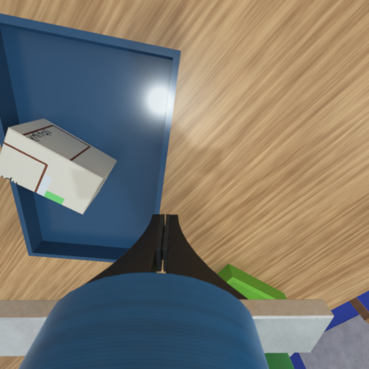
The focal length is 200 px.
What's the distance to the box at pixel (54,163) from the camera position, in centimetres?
Approximately 13.4 cm.
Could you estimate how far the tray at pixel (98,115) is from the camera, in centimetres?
The tray at pixel (98,115) sits about 15.8 cm away.
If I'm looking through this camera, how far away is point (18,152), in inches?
It's 5.1 in away.
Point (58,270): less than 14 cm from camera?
No.
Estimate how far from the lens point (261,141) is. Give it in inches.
About 7.0 in.
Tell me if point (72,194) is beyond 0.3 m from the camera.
No.
